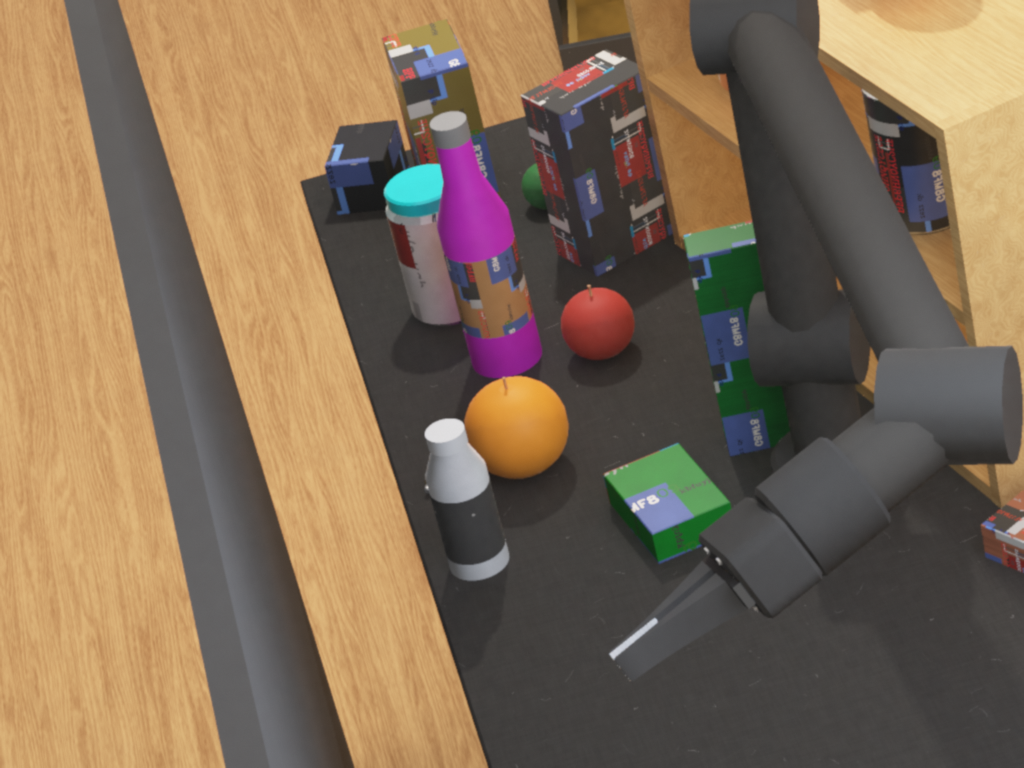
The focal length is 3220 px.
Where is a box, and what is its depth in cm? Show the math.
Position in the image: (665, 501)
Endpoints: (630, 528), (701, 470)
Apparent size = √((701 − 630)² + (528 − 470)²) = 92 px
Real size ≈ 7.1 cm
Distance = focal length × real size ÷ apparent size = 3220 × 7.1 ÷ 92 = 248.5 cm
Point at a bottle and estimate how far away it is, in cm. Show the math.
Position in the image: (464, 503)
Endpoints: (433, 507), (492, 491)
Apparent size = √((492 − 433)² + (507 − 491)²) = 61 px
Real size ≈ 4.7 cm
Distance = focal length × real size ÷ apparent size = 3220 × 4.7 ÷ 61 = 248.1 cm
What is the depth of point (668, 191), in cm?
275.7
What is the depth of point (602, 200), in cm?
274.8
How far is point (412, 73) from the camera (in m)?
2.83
